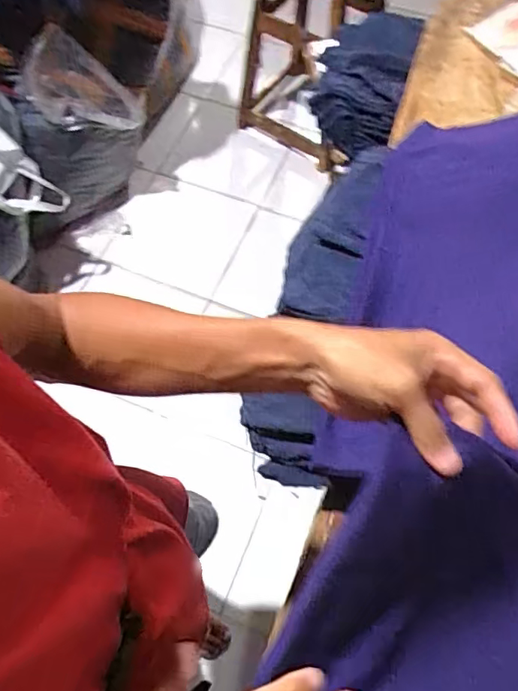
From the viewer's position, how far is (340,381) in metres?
0.34

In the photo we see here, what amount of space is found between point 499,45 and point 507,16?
6.6 centimetres

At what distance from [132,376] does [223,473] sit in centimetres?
115.3

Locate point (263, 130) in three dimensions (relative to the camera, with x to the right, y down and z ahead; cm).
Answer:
(1.6, -85.1, 210.6)

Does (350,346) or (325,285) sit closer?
(350,346)

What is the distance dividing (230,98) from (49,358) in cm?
204.7

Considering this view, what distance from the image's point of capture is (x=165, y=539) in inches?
20.68

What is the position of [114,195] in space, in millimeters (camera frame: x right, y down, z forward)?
(-529, -548, 1949)

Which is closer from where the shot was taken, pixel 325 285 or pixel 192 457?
pixel 325 285

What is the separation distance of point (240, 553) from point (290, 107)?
175.5cm

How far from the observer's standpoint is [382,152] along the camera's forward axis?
0.74 meters

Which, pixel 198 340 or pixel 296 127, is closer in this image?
pixel 198 340

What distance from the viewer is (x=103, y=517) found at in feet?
1.23

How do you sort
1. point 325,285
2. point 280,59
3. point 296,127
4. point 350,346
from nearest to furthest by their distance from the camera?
1. point 350,346
2. point 325,285
3. point 280,59
4. point 296,127

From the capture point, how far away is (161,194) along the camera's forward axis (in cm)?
200.4

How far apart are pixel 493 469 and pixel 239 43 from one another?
2384 mm

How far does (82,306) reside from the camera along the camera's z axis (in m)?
0.43

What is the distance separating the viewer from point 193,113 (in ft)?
7.79

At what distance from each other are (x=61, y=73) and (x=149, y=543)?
1494 millimetres

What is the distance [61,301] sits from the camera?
43.4cm

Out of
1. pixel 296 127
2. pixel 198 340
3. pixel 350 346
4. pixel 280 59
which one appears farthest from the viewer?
pixel 296 127

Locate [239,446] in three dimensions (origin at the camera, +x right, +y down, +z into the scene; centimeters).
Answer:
(-5.6, 29.3, 154.7)

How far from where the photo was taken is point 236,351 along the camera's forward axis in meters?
0.38
